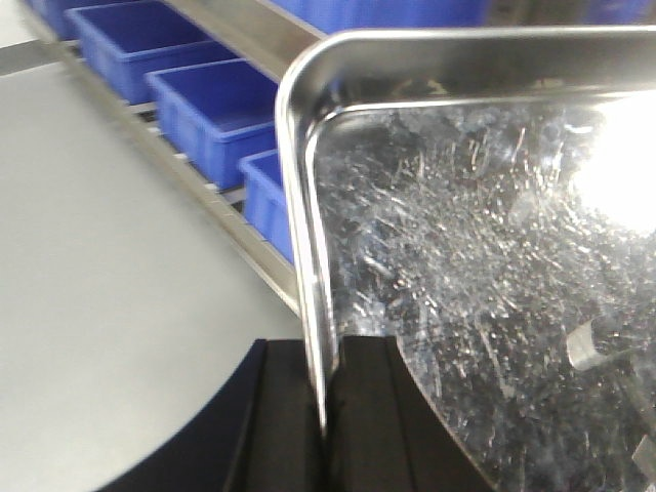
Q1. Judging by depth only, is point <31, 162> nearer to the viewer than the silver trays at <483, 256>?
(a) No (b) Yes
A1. a

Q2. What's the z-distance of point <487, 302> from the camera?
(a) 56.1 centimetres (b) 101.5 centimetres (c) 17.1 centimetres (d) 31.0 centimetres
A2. c

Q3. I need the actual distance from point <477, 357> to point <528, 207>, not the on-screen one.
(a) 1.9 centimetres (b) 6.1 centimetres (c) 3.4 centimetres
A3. b

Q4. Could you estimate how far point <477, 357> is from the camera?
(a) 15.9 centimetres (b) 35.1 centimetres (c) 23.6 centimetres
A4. a

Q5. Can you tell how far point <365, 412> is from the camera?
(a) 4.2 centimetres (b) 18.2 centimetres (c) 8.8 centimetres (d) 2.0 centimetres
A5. c

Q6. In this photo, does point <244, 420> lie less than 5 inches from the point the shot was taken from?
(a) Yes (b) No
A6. a

